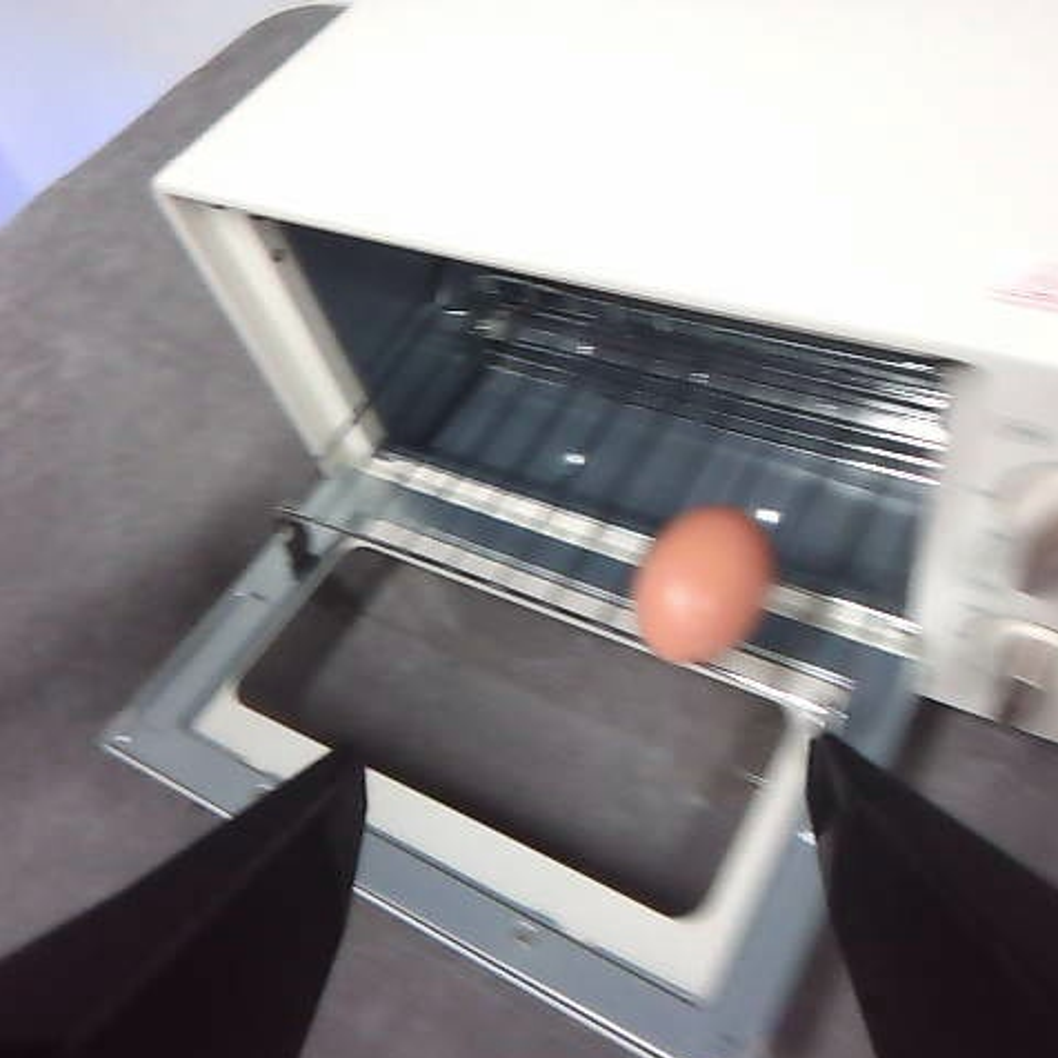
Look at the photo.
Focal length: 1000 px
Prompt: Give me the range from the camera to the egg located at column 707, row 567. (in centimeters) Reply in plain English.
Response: It's about 36.4 centimetres away.

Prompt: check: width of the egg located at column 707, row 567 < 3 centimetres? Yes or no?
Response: no

